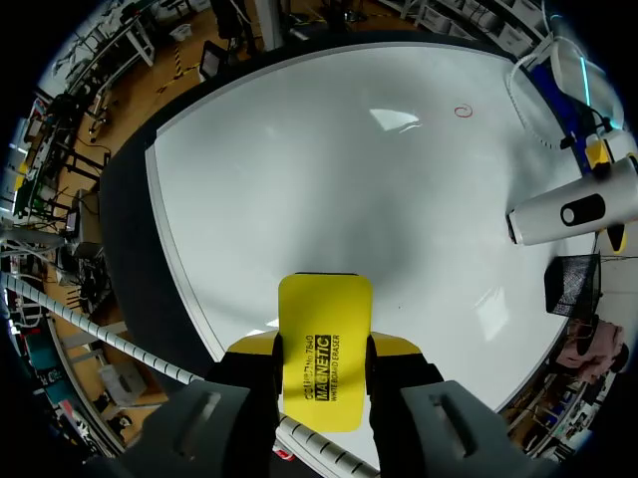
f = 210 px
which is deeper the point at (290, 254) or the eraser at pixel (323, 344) The point at (290, 254).
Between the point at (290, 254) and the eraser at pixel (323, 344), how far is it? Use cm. 9 centimetres.
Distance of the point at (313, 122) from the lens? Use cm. 18 centimetres.
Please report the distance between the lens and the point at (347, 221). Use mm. 173 millimetres.
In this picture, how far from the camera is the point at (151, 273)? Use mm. 165 millimetres.
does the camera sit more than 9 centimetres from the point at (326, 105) Yes.
